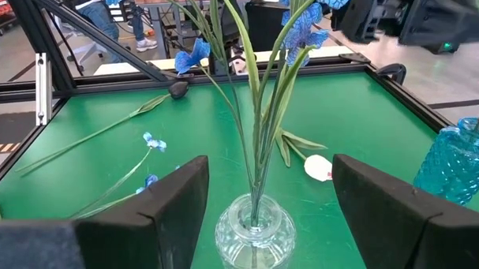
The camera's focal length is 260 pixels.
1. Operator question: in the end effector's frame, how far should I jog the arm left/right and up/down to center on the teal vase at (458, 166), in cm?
To center the teal vase at (458, 166) on the tool axis, the gripper moves 20.2 centimeters to the right and 6.8 centimeters down.
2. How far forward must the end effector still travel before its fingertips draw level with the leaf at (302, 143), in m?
0.290 meters from the fingertips.
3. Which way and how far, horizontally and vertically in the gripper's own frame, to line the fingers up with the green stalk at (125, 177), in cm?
It's 18.6 centimeters to the left and 15.1 centimeters down.
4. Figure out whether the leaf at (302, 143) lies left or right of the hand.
That's right.
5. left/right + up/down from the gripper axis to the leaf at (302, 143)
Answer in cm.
To center the leaf at (302, 143) on the tool axis, the gripper moves 8.7 centimeters to the right and 11.8 centimeters down.
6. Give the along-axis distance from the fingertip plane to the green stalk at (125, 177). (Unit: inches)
9.2 inches more.
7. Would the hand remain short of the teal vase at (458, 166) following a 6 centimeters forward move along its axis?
yes
